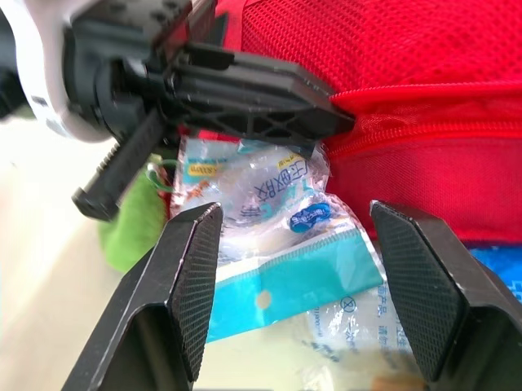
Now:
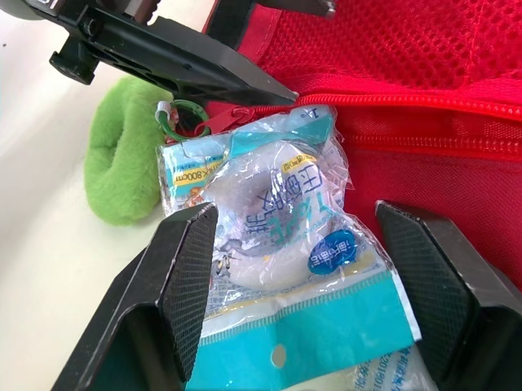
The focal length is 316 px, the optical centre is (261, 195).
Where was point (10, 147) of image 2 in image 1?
[27, 248]
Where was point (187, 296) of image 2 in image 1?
on the gripper
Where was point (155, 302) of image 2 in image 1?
on the gripper
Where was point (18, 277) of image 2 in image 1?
[50, 360]
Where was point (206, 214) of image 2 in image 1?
on the gripper
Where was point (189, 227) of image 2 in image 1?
on the gripper
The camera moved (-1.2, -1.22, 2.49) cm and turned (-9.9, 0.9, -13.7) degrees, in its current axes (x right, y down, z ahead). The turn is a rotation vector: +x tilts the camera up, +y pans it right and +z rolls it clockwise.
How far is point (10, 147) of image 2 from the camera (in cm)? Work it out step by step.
In image 1: (27, 248)
Lens distortion: too large to triangulate
Estimated depth ≈ 22.4 cm
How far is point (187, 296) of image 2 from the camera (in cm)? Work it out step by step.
In image 1: it moves with the camera, so can't triangulate
Estimated depth ≈ 7.0 cm
